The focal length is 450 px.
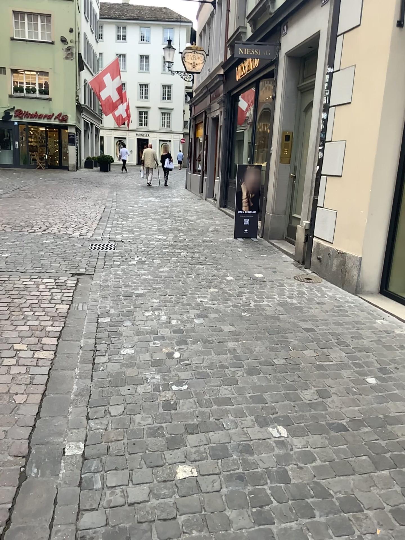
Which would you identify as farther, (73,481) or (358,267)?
(358,267)

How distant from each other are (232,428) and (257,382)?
541 mm

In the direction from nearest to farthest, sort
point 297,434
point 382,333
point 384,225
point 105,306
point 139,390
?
1. point 297,434
2. point 139,390
3. point 382,333
4. point 105,306
5. point 384,225

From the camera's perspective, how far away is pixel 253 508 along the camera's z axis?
5.85 feet

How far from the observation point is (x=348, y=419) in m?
2.43

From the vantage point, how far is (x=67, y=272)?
4887 mm

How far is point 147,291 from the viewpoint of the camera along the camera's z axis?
14.5ft

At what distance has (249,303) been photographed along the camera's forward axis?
13.8 feet

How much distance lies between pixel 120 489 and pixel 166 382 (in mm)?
944

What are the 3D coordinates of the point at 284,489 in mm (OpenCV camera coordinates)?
(351, 952, 1899)

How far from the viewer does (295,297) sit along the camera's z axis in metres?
4.43

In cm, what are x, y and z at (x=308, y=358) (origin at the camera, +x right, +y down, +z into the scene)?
(75, 67, 317)

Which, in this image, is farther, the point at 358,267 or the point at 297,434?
the point at 358,267

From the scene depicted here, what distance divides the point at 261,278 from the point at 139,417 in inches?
112

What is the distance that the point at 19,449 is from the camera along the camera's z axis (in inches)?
81.4

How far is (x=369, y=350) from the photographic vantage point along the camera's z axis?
332 cm

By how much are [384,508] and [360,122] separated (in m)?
3.75

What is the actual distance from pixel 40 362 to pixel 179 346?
38.0 inches

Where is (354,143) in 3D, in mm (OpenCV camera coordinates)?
(1574, -1243, 4633)

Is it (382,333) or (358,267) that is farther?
(358,267)

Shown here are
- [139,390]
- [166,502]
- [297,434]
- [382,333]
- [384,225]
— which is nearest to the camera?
[166,502]

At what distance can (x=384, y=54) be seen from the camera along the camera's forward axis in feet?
13.6

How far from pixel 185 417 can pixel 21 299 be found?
2.26 m
